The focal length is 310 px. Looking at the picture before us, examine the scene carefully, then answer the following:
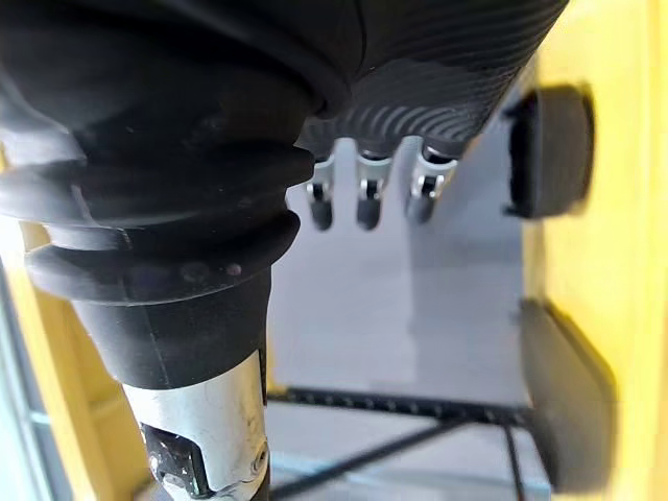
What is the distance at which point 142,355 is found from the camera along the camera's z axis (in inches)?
2.54

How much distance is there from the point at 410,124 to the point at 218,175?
2.45 inches

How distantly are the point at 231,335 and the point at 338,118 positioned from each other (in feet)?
0.216

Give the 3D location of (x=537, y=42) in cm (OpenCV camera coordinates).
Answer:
(4.4, -4.6, 6.5)

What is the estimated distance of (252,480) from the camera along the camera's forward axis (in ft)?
0.275

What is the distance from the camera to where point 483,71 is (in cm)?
6.9

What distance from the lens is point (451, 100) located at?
0.079 metres

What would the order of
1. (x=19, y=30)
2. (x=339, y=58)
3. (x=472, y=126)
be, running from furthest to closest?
1. (x=472, y=126)
2. (x=339, y=58)
3. (x=19, y=30)

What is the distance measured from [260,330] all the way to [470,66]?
7.5 cm

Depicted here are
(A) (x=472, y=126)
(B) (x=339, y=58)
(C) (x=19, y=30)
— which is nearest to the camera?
(C) (x=19, y=30)

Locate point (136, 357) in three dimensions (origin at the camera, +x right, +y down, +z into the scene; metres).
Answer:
(-0.039, 0.019, 0.065)

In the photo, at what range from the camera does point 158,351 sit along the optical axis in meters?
0.065

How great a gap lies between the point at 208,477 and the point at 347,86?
3.76 inches

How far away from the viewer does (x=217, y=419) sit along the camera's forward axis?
0.076 metres

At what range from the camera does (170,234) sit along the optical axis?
0.056 meters

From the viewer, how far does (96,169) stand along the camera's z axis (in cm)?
4.7

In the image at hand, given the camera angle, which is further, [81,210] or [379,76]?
[379,76]

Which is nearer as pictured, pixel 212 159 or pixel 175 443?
pixel 212 159

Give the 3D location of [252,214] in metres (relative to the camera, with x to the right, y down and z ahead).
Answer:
(-0.015, -0.010, 0.062)

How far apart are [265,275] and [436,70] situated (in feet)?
0.193

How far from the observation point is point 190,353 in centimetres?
6.7

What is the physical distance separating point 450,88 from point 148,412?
103mm

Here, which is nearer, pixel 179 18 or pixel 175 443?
pixel 179 18
